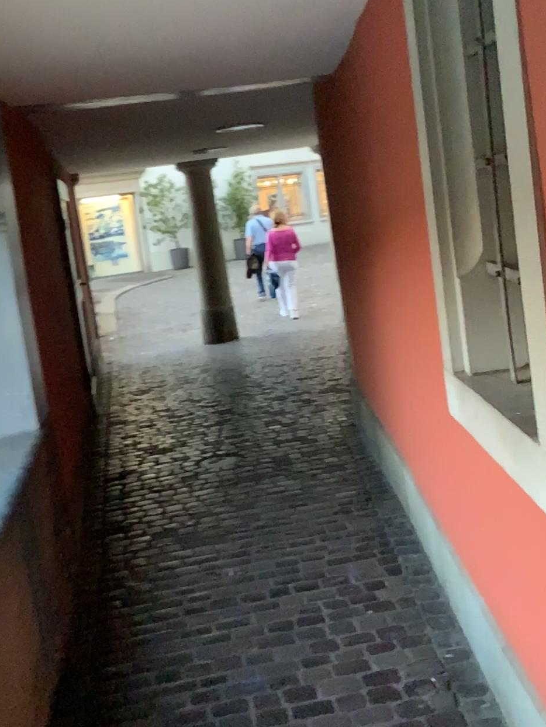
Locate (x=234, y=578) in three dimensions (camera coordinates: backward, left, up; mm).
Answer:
(-3593, 146, -809)

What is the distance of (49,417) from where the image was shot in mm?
3698

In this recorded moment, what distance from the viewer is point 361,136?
13.3ft

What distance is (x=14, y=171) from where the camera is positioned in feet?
12.3

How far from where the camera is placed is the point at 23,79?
3290 millimetres

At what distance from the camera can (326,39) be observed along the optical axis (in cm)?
337

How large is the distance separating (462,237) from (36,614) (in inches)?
63.2

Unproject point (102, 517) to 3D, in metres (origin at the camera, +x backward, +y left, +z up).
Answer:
(-4.48, 0.80, -0.73)

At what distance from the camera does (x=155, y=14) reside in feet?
8.23

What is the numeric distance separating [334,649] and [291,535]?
107cm

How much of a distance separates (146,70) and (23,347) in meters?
1.17

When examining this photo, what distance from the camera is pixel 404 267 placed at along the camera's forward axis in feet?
10.3

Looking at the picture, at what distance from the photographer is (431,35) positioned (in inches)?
93.3

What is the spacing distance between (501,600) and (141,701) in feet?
3.58

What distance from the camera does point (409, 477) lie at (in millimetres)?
3851

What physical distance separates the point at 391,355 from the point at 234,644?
4.09 ft

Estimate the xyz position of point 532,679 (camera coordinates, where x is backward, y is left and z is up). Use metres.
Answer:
(-2.11, -0.57, -0.69)
